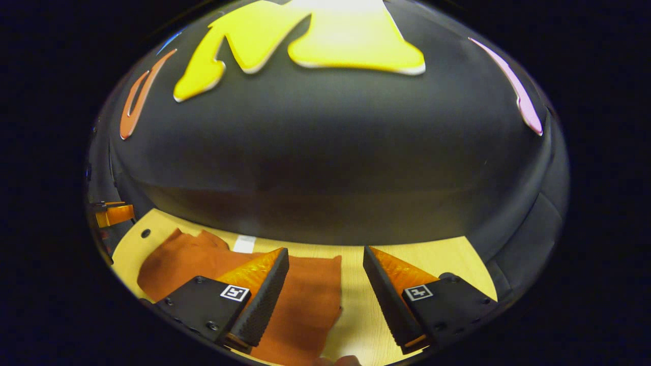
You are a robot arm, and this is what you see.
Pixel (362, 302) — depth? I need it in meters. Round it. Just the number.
0.19
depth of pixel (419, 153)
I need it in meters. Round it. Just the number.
0.16
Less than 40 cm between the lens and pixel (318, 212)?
yes
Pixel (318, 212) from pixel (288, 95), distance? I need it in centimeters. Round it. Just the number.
18
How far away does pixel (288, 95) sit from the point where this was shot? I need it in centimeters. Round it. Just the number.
14
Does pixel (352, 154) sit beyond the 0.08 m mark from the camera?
yes
